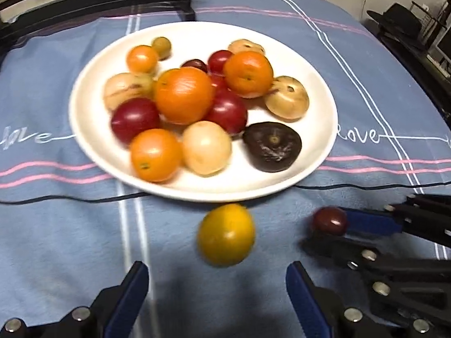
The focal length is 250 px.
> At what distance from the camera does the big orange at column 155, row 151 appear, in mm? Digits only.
157
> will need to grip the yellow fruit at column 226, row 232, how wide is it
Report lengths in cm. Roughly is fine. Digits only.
4
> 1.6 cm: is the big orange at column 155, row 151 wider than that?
Yes
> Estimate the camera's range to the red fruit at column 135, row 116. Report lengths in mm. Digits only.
171
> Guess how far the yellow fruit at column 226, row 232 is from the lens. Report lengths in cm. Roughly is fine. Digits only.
15
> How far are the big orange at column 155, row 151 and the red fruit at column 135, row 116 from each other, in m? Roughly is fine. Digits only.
0.04
